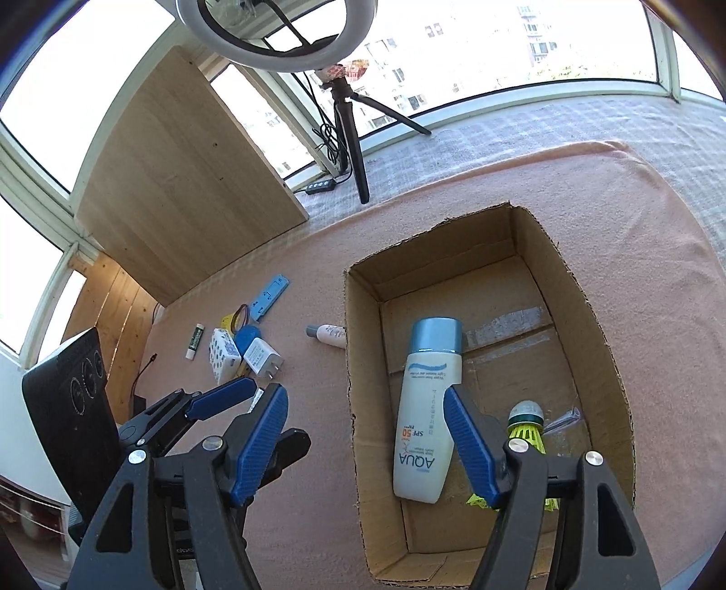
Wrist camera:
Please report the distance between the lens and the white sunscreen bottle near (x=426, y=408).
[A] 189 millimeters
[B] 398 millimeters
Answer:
[A]
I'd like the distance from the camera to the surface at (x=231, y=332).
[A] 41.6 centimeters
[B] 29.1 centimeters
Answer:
[A]
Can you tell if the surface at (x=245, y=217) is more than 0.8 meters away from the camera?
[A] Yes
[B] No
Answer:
[B]
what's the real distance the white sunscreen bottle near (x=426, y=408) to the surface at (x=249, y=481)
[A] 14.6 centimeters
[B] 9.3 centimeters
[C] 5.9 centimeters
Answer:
[A]
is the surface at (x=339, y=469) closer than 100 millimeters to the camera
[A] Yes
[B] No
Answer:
[B]
